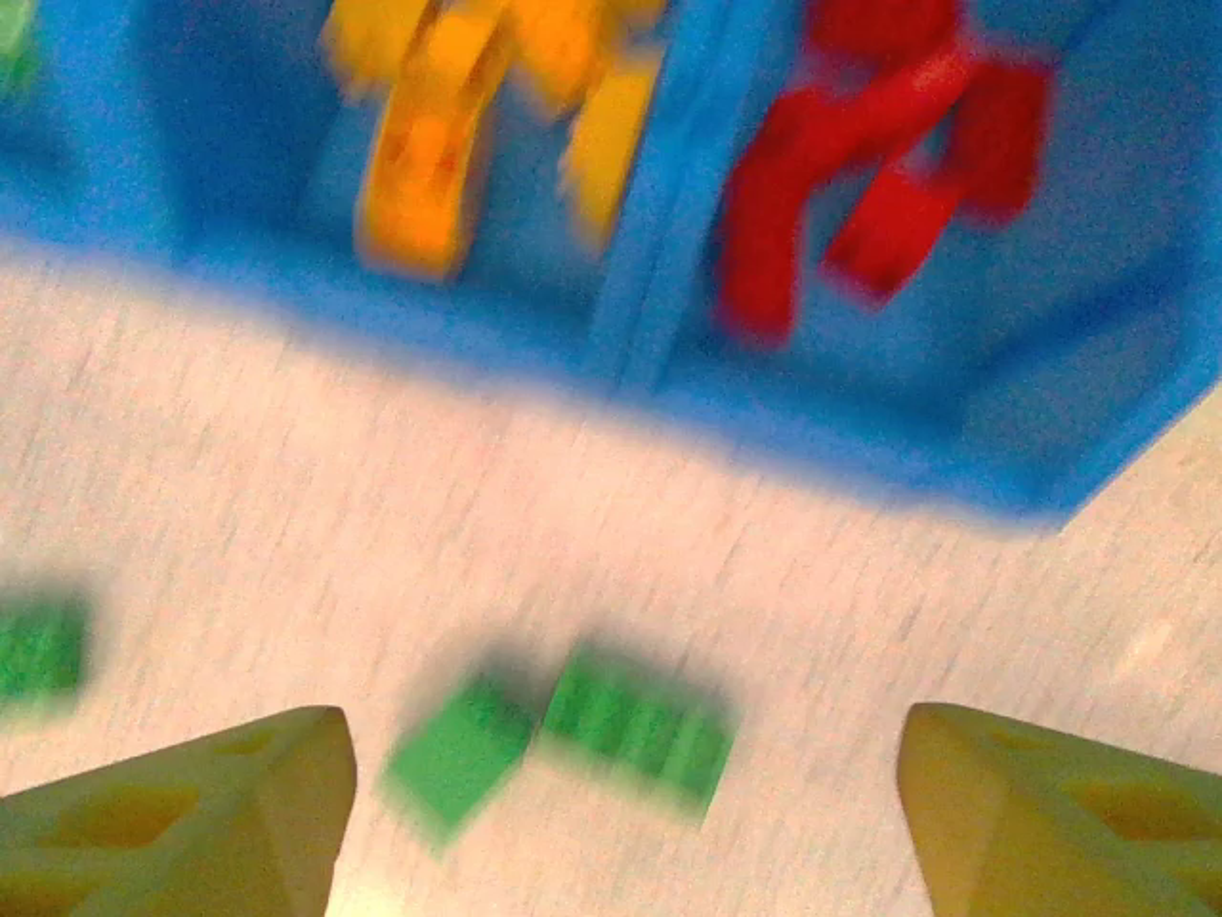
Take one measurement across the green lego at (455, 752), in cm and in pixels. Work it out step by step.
True span ≈ 3.0 cm
Endpoints: (424, 724), (494, 789)
Span in the image = √((494 − 424)² + (789 − 724)²) = 96 px
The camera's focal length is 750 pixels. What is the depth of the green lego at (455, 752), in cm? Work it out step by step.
Distance from the camera = focal length × true span / span in the image = 750 × 3.0 / 96 = 23.4 cm
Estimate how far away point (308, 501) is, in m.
0.278
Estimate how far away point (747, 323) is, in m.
0.281
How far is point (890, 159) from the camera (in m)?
0.309
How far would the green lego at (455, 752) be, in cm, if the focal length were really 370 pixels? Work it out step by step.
Distance from the camera = focal length × true span / span in the image = 370 × 3.0 / 96 = 11.6 cm
